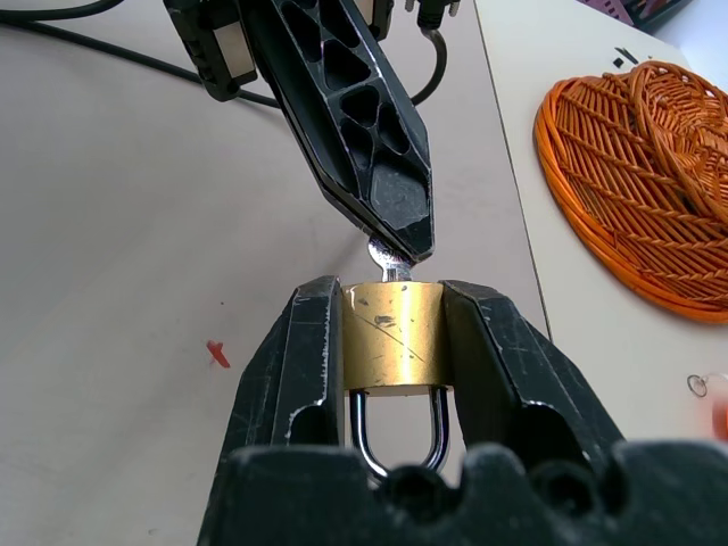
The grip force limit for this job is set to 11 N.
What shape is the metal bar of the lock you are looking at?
The metal bar is U-shaped.
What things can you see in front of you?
I can see a padlock with a key in it, black gripper fingers, an orange wicker item, some black cables and a pale tabletop.
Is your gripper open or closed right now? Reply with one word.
Closed
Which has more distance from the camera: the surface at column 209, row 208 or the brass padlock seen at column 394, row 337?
The surface at column 209, row 208.
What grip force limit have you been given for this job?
The grip force limit is 11 N.
